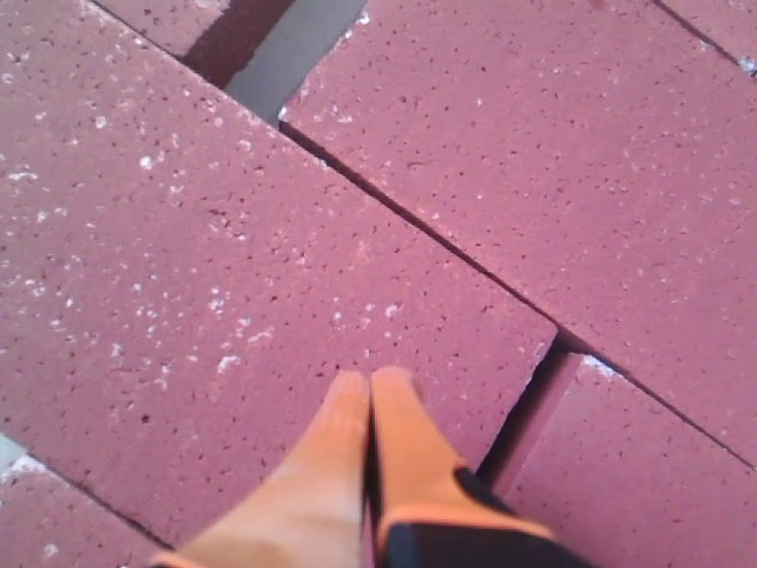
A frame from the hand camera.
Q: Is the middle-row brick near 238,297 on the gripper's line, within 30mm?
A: no
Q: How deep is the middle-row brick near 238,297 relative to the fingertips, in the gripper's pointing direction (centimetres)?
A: 6.2cm
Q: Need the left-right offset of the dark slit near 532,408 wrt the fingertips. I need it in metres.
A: 0.051m right
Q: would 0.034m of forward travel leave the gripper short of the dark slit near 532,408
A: yes
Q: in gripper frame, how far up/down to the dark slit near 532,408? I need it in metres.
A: 0.038m down
